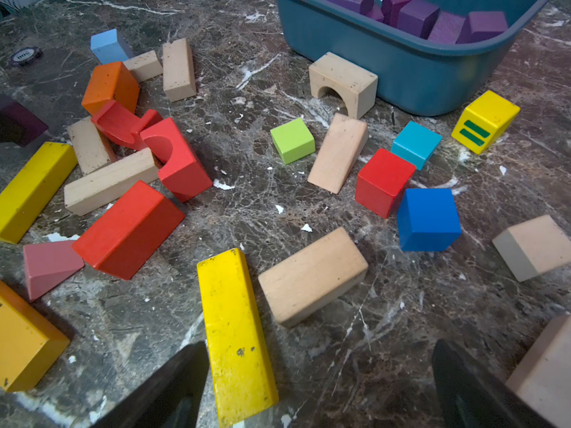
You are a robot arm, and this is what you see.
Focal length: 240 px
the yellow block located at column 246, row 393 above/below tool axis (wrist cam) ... 5cm down
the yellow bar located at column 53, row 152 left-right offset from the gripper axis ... 25cm left
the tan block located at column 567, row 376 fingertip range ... 13cm
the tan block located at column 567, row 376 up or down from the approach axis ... Down
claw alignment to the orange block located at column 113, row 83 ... 20cm left, then 9cm up
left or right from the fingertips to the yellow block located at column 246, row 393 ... Left
